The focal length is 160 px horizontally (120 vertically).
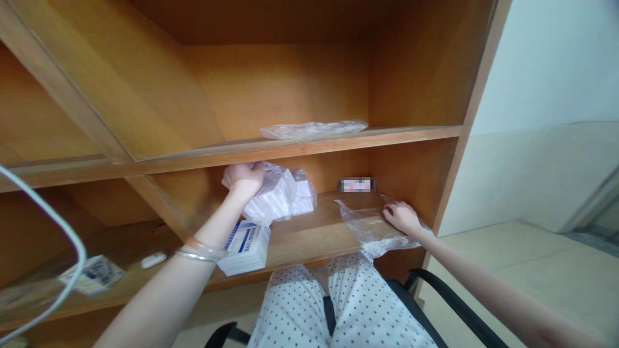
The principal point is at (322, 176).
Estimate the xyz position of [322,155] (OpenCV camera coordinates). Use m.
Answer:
(-0.002, -0.111, 0.640)

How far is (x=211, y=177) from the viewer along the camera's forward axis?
37.4 cm

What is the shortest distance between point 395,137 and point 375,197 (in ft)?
1.338

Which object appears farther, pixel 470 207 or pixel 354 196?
pixel 470 207

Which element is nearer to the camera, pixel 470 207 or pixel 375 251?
pixel 375 251

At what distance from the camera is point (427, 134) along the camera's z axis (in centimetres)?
27.6

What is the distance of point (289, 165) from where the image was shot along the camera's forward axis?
0.633 m

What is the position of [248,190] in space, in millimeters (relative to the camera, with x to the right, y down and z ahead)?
(-120, 31, 255)

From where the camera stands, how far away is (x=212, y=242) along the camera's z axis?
212mm

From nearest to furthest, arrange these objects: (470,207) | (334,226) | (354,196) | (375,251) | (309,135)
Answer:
(309,135) → (375,251) → (334,226) → (354,196) → (470,207)

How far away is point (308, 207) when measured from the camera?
55.3cm

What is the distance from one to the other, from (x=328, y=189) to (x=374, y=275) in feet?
1.322

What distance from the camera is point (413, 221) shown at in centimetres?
40.0

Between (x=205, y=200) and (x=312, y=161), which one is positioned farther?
(x=312, y=161)

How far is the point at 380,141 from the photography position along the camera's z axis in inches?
10.20

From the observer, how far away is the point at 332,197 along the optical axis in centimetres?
63.9

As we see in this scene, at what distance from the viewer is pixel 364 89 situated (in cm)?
53.4

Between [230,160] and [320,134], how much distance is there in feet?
0.588

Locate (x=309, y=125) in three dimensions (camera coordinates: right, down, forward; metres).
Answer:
(-0.026, -0.137, 0.322)

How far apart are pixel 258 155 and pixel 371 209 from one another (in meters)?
0.442

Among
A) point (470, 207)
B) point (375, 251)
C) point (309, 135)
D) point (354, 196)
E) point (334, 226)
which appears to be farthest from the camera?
point (470, 207)

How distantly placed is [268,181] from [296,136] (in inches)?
5.56

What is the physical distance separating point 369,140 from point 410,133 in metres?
0.078
